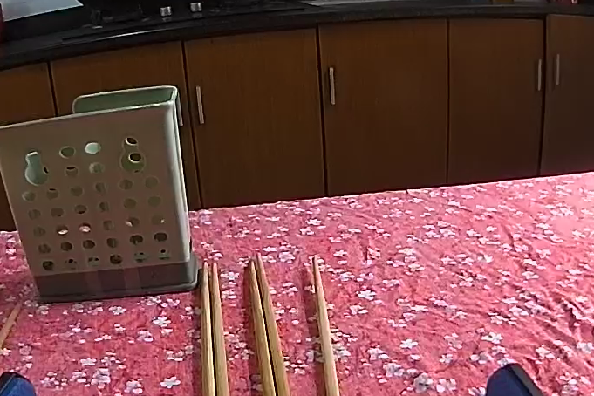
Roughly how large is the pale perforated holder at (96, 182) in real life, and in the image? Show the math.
Actual span ≈ 15.6 cm
Edges: (81, 96), (105, 298)
Span in the image = √((105 - 81)² + (298 - 96)²) = 203 px
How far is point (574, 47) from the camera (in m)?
1.57
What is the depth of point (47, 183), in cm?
35.5
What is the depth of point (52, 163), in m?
0.35
